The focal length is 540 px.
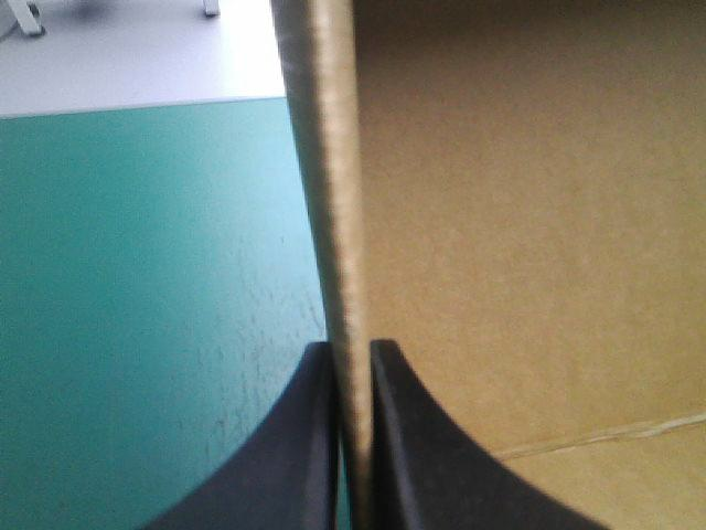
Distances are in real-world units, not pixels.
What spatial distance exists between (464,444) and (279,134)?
0.50 metres

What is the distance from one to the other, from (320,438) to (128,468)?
13.86 inches

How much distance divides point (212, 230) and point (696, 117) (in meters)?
0.38

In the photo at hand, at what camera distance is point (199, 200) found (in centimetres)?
50.3

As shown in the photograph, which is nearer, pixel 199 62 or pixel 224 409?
pixel 224 409

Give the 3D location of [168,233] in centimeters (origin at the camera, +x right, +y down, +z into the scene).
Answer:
(-15.9, -0.4, 48.1)

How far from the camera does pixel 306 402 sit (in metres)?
0.09

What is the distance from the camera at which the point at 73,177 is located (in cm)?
50.8

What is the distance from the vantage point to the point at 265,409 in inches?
15.78

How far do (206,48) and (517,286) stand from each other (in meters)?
1.50

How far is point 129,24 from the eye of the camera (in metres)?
1.57

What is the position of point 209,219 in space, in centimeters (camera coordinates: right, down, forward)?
(-12.6, -1.7, 49.2)

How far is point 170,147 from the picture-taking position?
21.06 inches

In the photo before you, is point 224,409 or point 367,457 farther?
point 224,409

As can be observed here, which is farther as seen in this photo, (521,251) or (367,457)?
(521,251)

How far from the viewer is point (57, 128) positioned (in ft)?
1.77

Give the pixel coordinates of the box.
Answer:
[496,243]

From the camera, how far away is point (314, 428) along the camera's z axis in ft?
0.27
